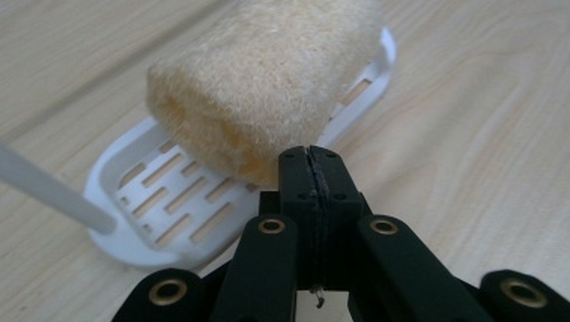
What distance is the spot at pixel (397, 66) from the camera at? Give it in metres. Approximately 0.177 metres
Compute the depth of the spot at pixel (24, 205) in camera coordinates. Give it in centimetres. Approximately 14.8 centimetres
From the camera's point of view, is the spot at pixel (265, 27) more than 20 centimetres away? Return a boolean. False
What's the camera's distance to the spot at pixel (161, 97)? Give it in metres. Approximately 0.111 metres
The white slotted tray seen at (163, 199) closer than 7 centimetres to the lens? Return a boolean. False
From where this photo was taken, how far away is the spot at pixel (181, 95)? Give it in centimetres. Approximately 10.7 centimetres
